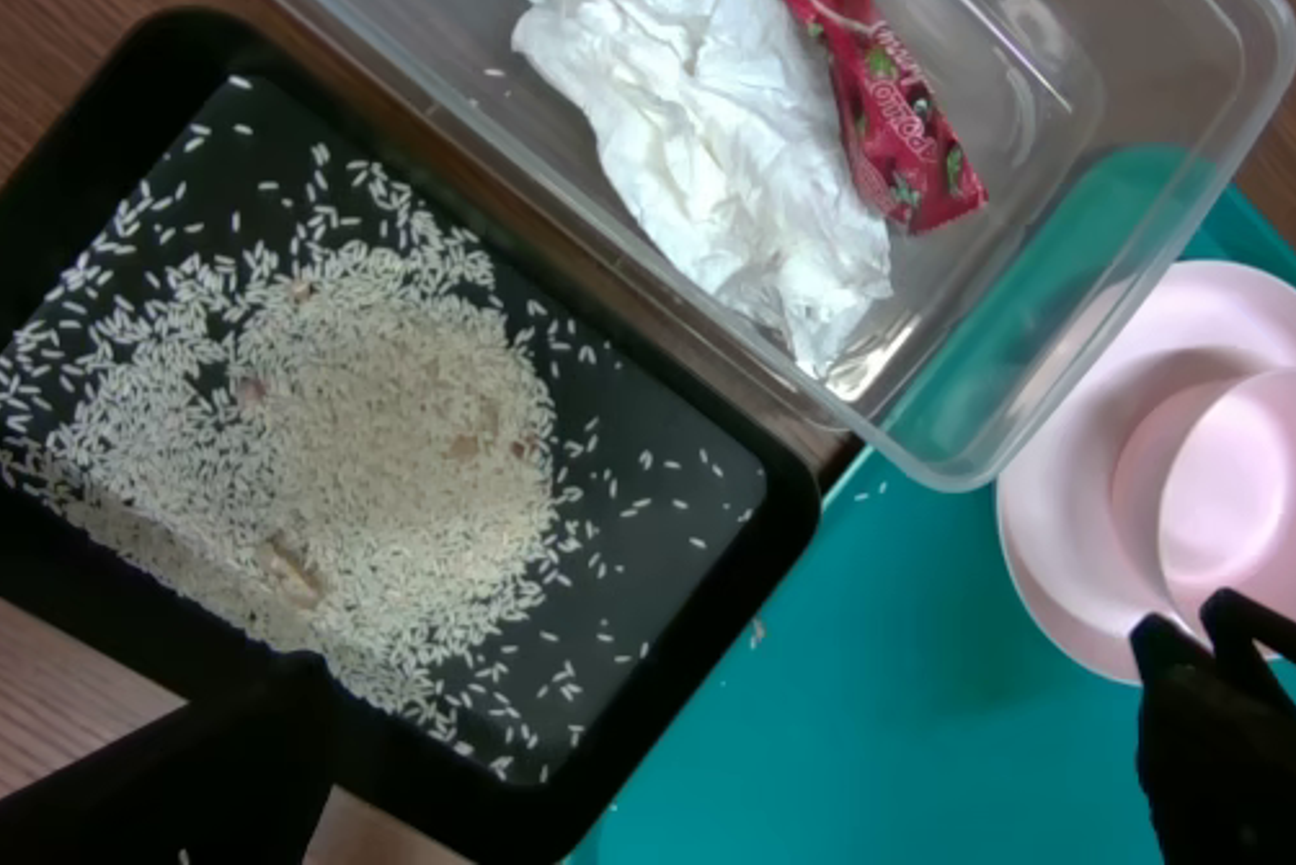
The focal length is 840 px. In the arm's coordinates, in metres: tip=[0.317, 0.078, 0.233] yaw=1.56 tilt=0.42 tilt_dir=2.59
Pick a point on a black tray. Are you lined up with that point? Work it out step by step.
Black tray: at (675, 608)
Where the gripper would land: (605, 429)
Error right in the picture ≈ 0.028 m
Error up in the picture ≈ -0.074 m
Picture right, in the arm's axes = (cos(yaw), sin(yaw)) = (cos(1.56), sin(1.56)) = (0.011, 1.000)
Picture up, in the arm's axes = (-sin(yaw), cos(yaw)) = (-1.000, 0.011)
Move = error right * picture right + error up * picture up = 0.028 * (0.011, 1.000) + (-0.074) * (-1.000, 0.011) = (0.074, 0.027) m
New position = tip + move = (0.317, 0.078) + (0.074, 0.027) = (0.391, 0.105) m
Length of the move = sqrt(0.074^2 + 0.027^2) = 0.079 m
Lined up (within 0.02 m)? 0.079 >= 0.02, so no
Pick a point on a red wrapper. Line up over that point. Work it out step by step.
Red wrapper: at (922, 189)
Where the gripper would land: (605, 429)
Error right in the picture ≈ 0.105 m
Error up in the picture ≈ 0.088 m
Picture right, in the arm's axes = (cos(yaw), sin(yaw)) = (cos(1.56), sin(1.56)) = (0.011, 1.000)
Picture up, in the arm's axes = (-sin(yaw), cos(yaw)) = (-1.000, 0.011)
Move = error right * picture right + error up * picture up = 0.105 * (0.011, 1.000) + 0.088 * (-1.000, 0.011) = (-0.087, 0.106) m
New position = tip + move = (0.317, 0.078) + (-0.087, 0.106) = (0.230, 0.184) m
Length of the move = sqrt((-0.087)^2 + 0.106^2) = 0.137 m
Lined up to begin with (within 0.02 m)? 0.137 >= 0.02, so no
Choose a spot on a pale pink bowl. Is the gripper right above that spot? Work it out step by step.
Pale pink bowl: at (1261, 473)
Where the gripper would land: (605, 429)
Error right in the picture ≈ 0.298 m
Error up in the picture ≈ -0.026 m
Picture right, in the arm's axes = (cos(yaw), sin(yaw)) = (cos(1.56), sin(1.56)) = (0.011, 1.000)
Picture up, in the arm's axes = (-sin(yaw), cos(yaw)) = (-1.000, 0.011)
Move = error right * picture right + error up * picture up = 0.298 * (0.011, 1.000) + (-0.026) * (-1.000, 0.011) = (0.029, 0.298) m
New position = tip + move = (0.317, 0.078) + (0.029, 0.298) = (0.346, 0.376) m
Length of the move = sqrt(0.029^2 + 0.298^2) = 0.299 m
Lined up (within 0.02 m)? 0.299 >= 0.02, so no
